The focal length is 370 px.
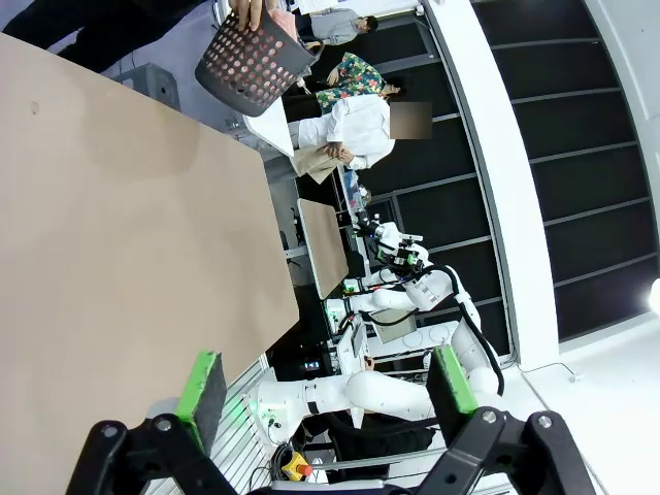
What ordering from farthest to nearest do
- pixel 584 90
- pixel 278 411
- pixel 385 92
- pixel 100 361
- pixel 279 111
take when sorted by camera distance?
pixel 584 90
pixel 385 92
pixel 279 111
pixel 278 411
pixel 100 361

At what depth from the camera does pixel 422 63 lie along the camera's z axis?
177.14 inches

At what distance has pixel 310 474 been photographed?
114.6 centimetres

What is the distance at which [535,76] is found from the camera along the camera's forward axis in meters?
3.921

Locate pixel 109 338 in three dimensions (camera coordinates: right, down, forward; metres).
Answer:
(-0.294, 0.114, 0.434)

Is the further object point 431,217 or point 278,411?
point 431,217

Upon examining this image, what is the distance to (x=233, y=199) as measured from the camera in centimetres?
94.6

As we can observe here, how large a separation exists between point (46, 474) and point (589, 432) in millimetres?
3902

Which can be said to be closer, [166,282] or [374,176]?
[166,282]

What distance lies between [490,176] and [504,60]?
5.173 ft

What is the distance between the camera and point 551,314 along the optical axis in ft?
13.918

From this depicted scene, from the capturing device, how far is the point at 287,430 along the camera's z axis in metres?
1.073

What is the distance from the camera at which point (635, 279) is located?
392.1cm

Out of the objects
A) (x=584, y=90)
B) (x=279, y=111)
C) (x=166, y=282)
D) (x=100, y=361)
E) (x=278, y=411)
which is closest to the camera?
(x=100, y=361)

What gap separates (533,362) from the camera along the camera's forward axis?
14.228ft

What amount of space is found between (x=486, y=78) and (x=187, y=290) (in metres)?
4.725

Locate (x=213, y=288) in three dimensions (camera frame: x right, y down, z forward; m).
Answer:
(-0.238, 0.072, 0.750)

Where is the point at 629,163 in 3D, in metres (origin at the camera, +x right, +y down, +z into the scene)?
(4.018, -1.206, 3.748)

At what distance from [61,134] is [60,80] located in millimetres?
87

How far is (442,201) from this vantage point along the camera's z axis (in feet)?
15.491

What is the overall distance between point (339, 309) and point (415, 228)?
9.572 ft

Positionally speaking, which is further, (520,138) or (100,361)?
(520,138)

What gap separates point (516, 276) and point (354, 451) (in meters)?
3.311
